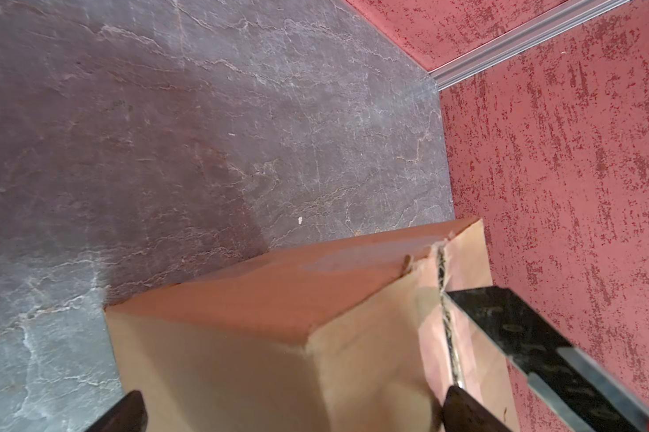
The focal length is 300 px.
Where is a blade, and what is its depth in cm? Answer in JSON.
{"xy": [581, 392], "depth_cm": 8.2}
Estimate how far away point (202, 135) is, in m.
0.231
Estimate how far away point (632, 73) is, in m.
0.471
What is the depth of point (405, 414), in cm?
7.8
